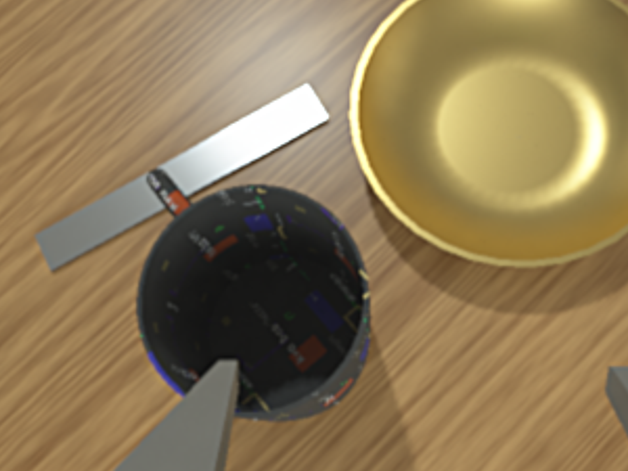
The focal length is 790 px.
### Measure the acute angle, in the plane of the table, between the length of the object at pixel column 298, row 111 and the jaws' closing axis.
approximately 30 deg

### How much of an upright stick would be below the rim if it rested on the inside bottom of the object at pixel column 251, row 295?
approximately 11cm

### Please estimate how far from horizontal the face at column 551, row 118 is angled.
approximately 0 deg

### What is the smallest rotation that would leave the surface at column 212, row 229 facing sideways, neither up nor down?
approximately 0 deg

